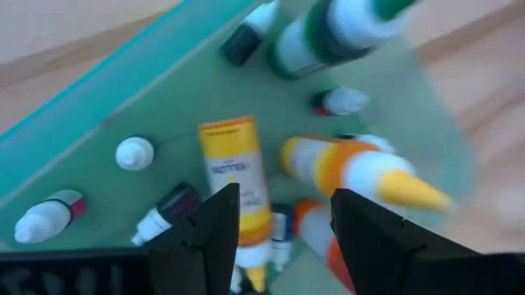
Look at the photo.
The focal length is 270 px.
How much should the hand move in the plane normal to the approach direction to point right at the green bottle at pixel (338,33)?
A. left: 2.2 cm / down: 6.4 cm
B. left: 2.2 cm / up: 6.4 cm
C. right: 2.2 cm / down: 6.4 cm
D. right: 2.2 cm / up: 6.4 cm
D.

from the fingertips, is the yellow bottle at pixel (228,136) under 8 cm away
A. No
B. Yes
B.

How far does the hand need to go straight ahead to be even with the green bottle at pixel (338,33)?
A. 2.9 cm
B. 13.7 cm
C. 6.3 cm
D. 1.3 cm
A.

